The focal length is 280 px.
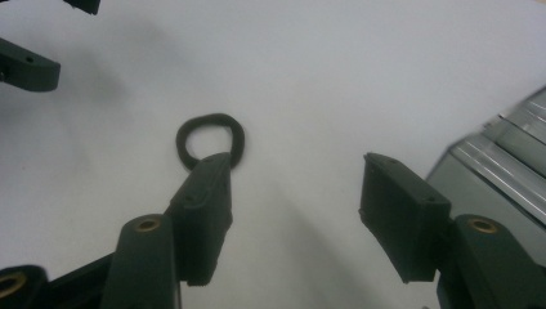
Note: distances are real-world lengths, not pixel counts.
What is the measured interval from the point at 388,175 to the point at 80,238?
0.156 metres

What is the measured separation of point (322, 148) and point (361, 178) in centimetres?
2.9

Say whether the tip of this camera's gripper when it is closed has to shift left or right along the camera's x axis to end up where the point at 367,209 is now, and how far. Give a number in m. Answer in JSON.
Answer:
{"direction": "right", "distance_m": 0.023}

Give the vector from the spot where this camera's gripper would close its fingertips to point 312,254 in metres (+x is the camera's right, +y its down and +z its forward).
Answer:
(0.010, 0.042, 0.024)

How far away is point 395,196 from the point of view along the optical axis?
0.257 ft

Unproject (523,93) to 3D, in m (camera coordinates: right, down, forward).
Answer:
(0.175, -0.042, 0.194)

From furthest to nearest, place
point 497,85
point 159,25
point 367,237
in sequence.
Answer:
point 159,25 → point 497,85 → point 367,237

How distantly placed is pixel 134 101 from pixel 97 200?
8.1 centimetres

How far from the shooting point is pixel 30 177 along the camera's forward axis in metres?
0.172

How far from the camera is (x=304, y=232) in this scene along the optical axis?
142 mm

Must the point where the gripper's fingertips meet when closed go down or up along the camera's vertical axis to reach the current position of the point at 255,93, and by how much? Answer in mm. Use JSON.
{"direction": "up", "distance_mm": 51}

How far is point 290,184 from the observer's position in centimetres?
15.8

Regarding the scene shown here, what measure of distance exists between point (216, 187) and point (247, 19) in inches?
9.00

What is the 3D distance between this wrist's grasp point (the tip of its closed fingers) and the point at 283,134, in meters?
0.071

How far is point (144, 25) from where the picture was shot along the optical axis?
10.45 inches

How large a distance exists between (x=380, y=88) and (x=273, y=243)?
0.443ft

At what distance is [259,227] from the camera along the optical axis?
14.6 cm

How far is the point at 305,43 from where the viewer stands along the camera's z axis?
23.8cm

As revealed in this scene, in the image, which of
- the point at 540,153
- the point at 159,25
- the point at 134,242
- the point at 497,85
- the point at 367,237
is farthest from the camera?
the point at 159,25

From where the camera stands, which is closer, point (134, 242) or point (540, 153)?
point (134, 242)

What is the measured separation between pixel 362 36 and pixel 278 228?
185 millimetres

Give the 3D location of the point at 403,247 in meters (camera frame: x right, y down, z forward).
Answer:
(0.035, 0.025, 0.075)

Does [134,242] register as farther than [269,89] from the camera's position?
No

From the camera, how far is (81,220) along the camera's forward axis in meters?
0.154

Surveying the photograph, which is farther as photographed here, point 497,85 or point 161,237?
point 497,85

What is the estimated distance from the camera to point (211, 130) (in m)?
0.186

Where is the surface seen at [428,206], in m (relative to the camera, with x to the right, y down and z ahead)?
(0.038, 0.013, 0.068)
